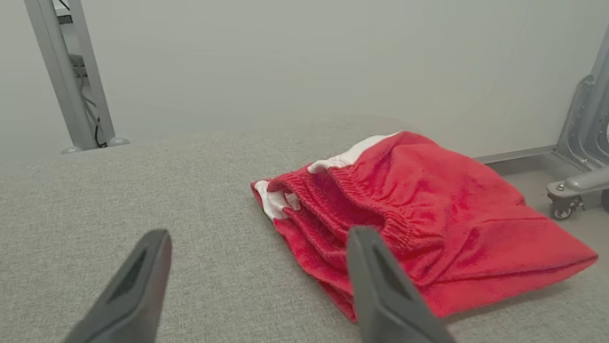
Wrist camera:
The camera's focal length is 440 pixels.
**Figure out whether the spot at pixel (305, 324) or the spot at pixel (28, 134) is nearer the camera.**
The spot at pixel (305, 324).

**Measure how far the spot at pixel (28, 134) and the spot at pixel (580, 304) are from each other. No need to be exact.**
Approx. 73 cm.

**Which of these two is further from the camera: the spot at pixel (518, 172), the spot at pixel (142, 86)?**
The spot at pixel (518, 172).

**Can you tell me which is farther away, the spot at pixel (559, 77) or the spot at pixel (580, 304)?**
The spot at pixel (559, 77).

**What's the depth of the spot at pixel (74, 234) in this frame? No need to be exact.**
Approx. 29 cm.

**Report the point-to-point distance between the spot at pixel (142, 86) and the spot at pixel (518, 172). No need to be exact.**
Approx. 86 cm.

